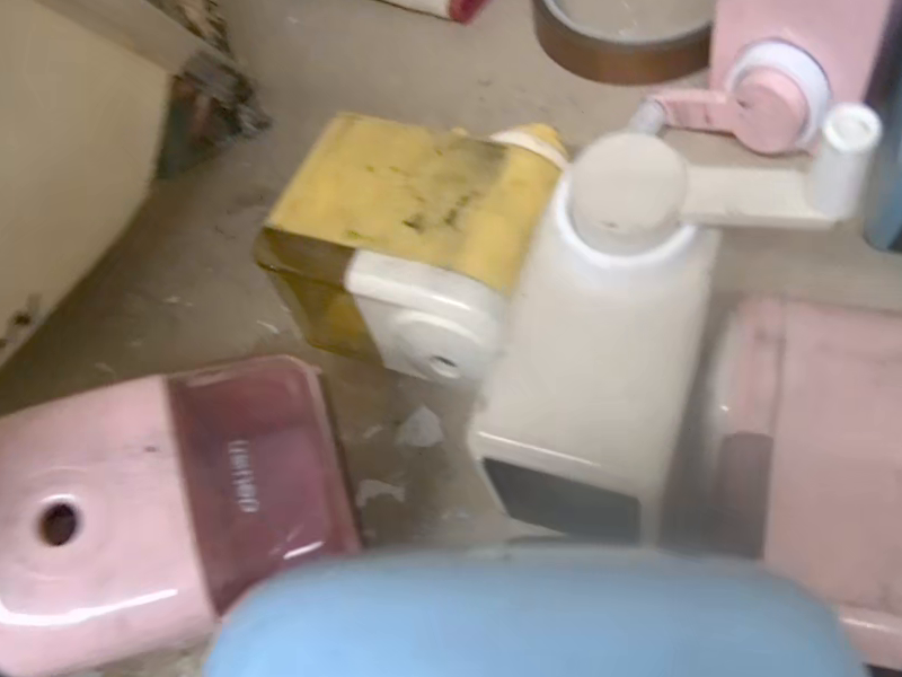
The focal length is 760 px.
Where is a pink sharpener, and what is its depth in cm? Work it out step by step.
Location: (148, 492)
Edge pixels: (119, 384), (180, 649)
Size in the image = √((180 - 119)² + (649 - 384)²) = 272 px
Physical size ≈ 5.5 cm
Depth = focal length × physical size / size in the image = 760 × 5.5 / 272 = 15.4 cm
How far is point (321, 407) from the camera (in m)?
0.183
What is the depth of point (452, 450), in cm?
23.7
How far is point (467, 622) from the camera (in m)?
0.055
